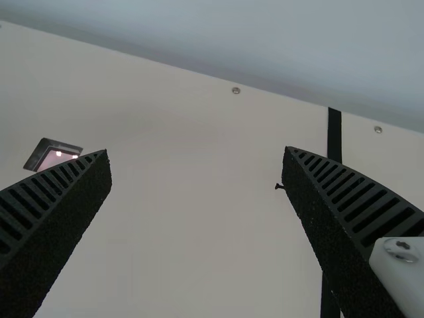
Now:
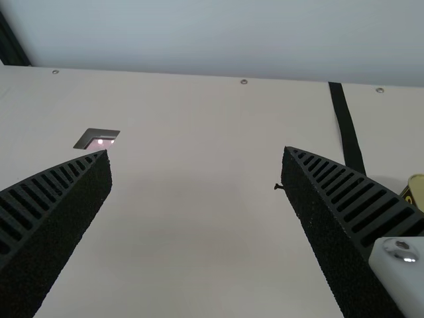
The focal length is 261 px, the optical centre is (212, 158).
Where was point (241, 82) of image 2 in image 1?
[233, 90]
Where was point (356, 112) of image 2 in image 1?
[348, 157]
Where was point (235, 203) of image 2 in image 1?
[206, 271]
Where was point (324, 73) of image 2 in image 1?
[326, 90]
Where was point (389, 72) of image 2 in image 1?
[393, 104]
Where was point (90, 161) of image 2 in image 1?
on the gripper
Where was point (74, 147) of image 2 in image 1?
[24, 167]
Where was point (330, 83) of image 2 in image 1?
[330, 109]
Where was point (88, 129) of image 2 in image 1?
[42, 139]
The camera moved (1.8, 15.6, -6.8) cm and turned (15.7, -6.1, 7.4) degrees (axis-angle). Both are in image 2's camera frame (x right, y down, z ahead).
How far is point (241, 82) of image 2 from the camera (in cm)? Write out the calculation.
In image 1: (233, 90)
Lens distortion: small
With the camera's turn undone = (233, 90) rotated by (-15.7, 6.1, -7.4) degrees = (256, 159)
Parallax in y = 159 - 82 = 77 px
Pixels from centre = 159 - 158 = 1 px
Depth = (focal length * move down - pixels from centre * move ahead) / parallax = (261 * 15.6 - 1 * (-6.8)) / 77 = (4071.6 - (-6.8)) / 77 = 4078.4 / 77 = 53.0 cm
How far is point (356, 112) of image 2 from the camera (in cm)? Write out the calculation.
In image 1: (348, 157)
Lens distortion: small
With the camera's turn undone = (348, 157) rotated by (-15.7, 6.1, -7.4) degrees = (394, 211)
Parallax in y = 211 - 112 = 99 px
Pixels from centre = 211 - 158 = 53 px
Depth = (focal length * move down - pixels from centre * move ahead) / parallax = (261 * 15.6 - 53 * (-6.8)) / 99 = (4071.6 - (-360.4)) / 99 = 4432 / 99 = 44.8 cm
